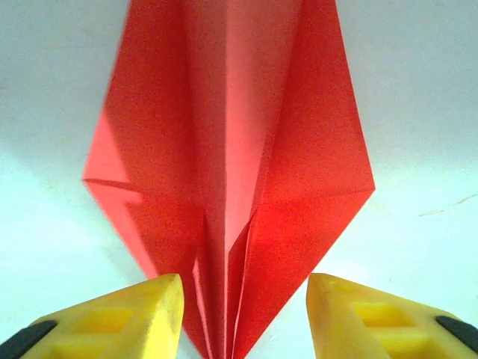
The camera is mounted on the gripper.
How far does the hand have to reach forward to get level with the red paper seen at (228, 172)?
Answer:
Estimated 4.1 cm.
How far left or right of the fingertips is the red paper?
Answer:
It comes to 0.6 cm to the left.
In the camera's picture, would you move the gripper up or down to point at the red paper?
Answer:
Up, in the image.
